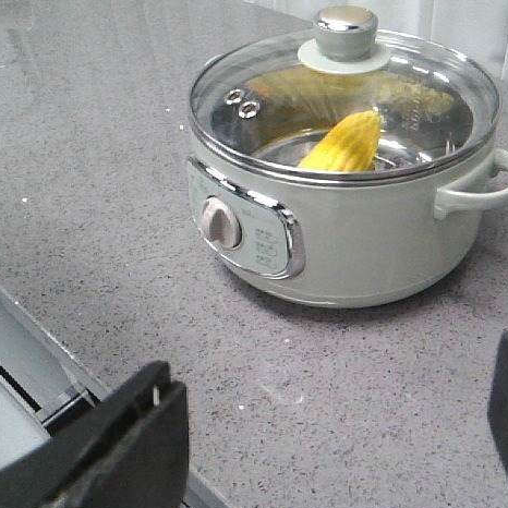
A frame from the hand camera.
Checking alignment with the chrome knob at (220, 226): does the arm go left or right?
left

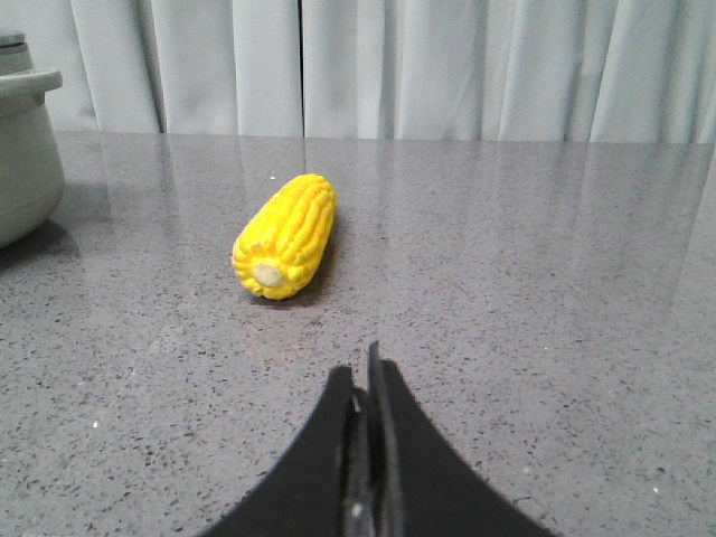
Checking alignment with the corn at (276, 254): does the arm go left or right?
left

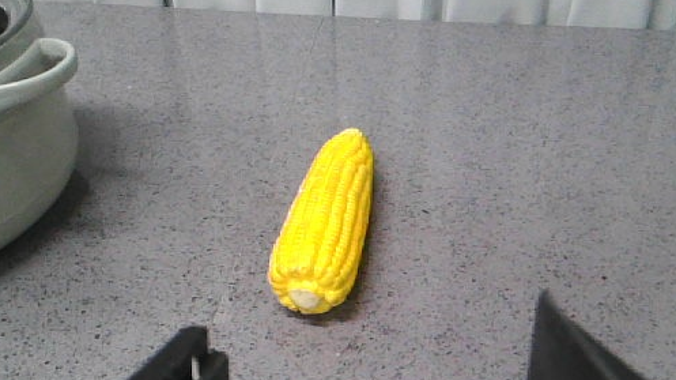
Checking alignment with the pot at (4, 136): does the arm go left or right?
left

